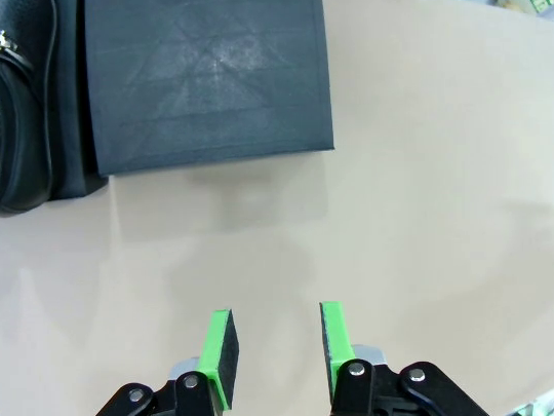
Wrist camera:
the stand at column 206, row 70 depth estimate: 30.1 cm.
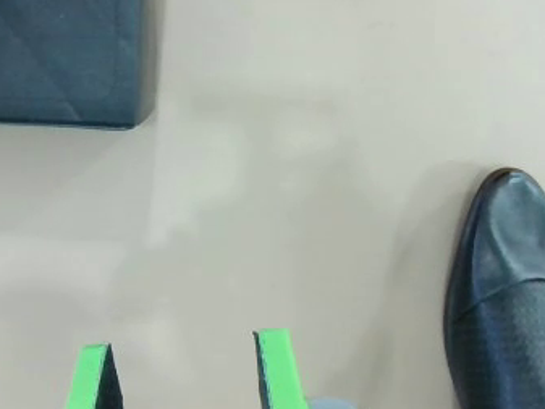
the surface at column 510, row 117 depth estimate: 34.6 cm.
